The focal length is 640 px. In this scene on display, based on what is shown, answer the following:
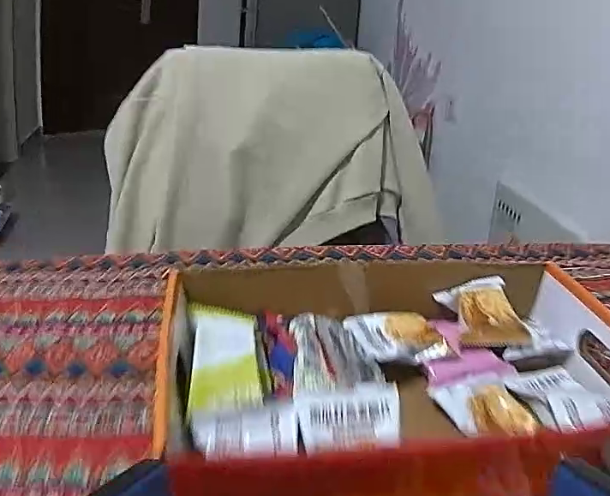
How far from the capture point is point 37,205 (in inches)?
119.15

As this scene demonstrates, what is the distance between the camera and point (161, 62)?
3.811 ft

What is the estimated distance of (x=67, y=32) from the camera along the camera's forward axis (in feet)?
13.582

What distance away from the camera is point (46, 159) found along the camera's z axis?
3.813 meters

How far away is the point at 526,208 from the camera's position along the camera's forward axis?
146.1cm

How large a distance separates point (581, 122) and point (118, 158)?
94.1 cm

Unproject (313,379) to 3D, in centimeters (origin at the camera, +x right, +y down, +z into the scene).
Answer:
(0.4, 8.0, 38.3)

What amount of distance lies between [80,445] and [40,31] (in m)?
4.419

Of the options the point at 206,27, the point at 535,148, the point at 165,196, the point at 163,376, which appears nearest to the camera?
the point at 163,376

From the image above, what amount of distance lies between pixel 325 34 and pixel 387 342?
2436mm

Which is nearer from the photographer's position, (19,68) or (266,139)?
(266,139)

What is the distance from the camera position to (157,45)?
4.348 m

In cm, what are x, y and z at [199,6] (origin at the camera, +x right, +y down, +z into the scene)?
(-77.0, -172.1, 430.1)

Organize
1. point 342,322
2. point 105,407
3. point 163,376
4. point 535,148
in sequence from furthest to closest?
1. point 535,148
2. point 342,322
3. point 105,407
4. point 163,376

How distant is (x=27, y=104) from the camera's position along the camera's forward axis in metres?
4.039

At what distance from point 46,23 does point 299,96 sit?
3.673 meters

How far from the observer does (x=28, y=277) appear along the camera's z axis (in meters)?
0.612

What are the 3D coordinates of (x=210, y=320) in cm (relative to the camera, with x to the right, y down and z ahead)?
(-6.8, 5.1, 45.6)

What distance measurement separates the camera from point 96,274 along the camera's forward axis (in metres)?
0.620

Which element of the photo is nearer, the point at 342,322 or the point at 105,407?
the point at 105,407

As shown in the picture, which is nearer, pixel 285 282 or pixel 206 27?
pixel 285 282

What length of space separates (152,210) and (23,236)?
5.857ft

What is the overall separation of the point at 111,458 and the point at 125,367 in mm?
105
